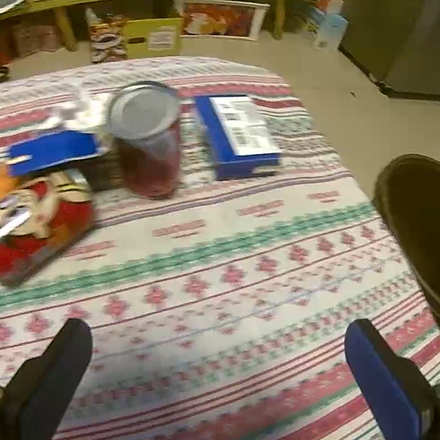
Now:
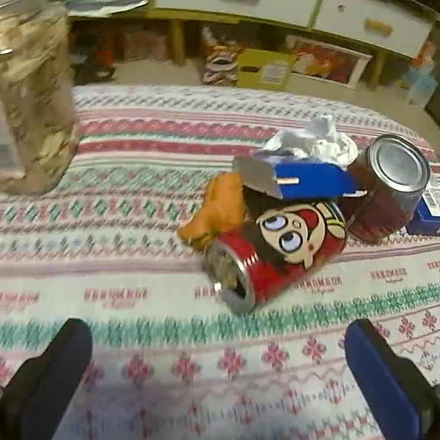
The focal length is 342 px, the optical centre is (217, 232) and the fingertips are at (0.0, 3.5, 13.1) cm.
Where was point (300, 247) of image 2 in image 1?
[28, 219]
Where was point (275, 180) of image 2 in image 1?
[7, 161]
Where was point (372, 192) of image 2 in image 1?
[113, 148]
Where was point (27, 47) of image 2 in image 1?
out of view
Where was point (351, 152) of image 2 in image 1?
[94, 112]
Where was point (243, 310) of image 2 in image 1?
[11, 285]
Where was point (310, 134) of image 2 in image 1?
[74, 103]
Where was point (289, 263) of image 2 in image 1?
[18, 236]
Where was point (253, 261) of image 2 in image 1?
out of view
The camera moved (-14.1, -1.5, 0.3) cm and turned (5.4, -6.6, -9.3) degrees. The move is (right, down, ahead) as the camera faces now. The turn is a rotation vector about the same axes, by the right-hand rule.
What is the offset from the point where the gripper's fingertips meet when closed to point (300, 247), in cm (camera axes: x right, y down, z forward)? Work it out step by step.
Same point in image 1: (28, 219)
Lens distortion: too large to triangulate
Depth by eye ≈ 19.5 cm
Right of the camera = (x − centre x) × depth / focal length = (300 − 217) × 19.5 / 342 = 4.7 cm
Down from the camera = (y − centre y) × depth / focal length = (247 − 232) × 19.5 / 342 = 0.9 cm
From the fingertips = (right, down, depth) − fingertips = (4.7, 0.9, 19.5) − (0.0, 3.5, 13.1) = (4.7, -2.6, 6.4) cm
Between the fingers? no
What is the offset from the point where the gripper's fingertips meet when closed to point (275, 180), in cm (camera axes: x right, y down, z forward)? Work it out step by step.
Same point in image 1: (7, 161)
Lens distortion: too large to triangulate
Depth by eye ≈ 20.5 cm
Right of the camera = (x − centre x) × depth / focal length = (275 − 217) × 20.5 / 342 = 3.5 cm
Down from the camera = (y − centre y) × depth / focal length = (180 − 232) × 20.5 / 342 = -3.1 cm
From the fingertips = (right, down, depth) − fingertips = (3.5, -3.1, 20.5) − (0.0, 3.5, 13.1) = (3.5, -6.6, 7.4) cm
Between the fingers? no
